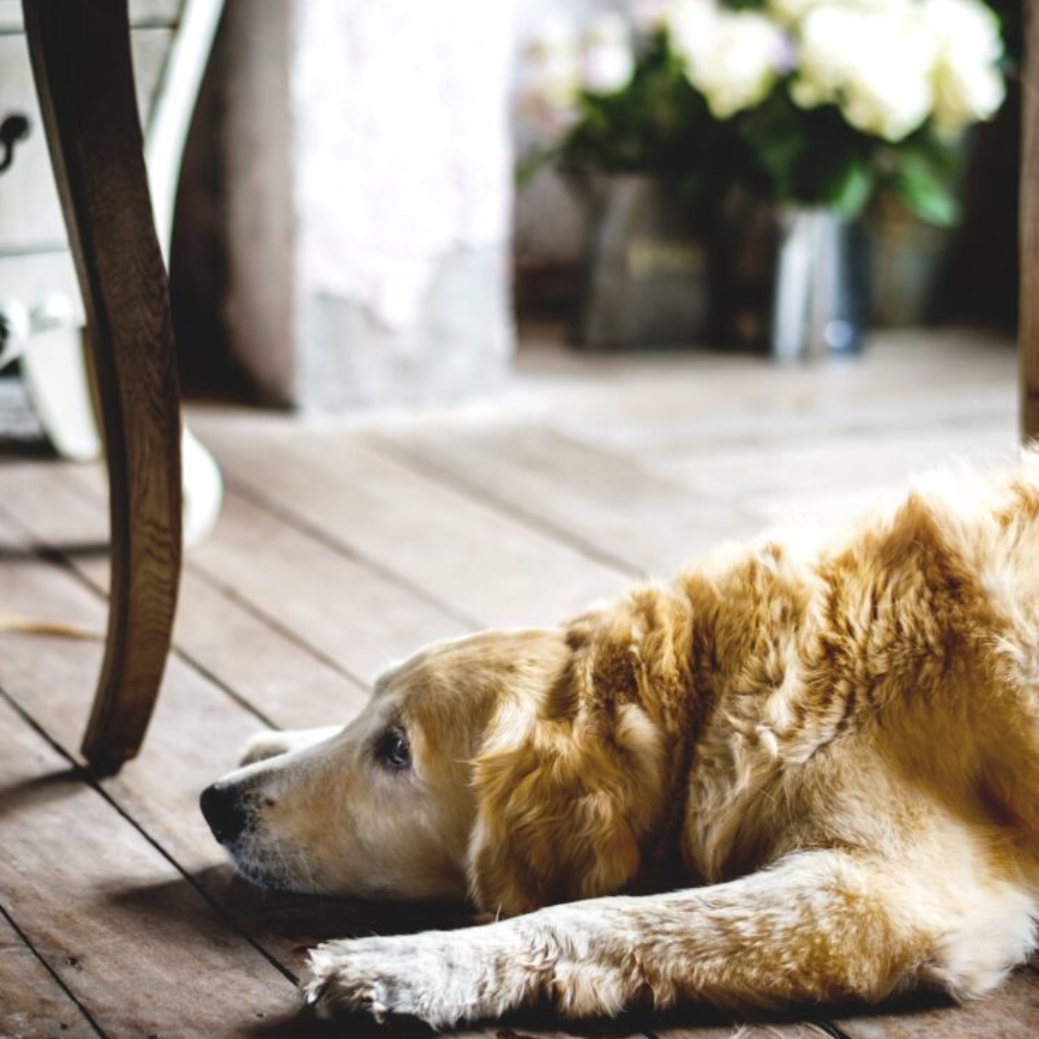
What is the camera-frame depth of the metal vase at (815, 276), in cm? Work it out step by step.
Edges: (815, 209), (815, 359)
True span across the view ≈ 36.6 cm
Span in pixels = 359 − 209 = 150 px
Focal length ≈ 1670 px
Distance from the camera = focal length × true span / span in pixels = 1670 × 36.6 / 150 = 407.5 cm
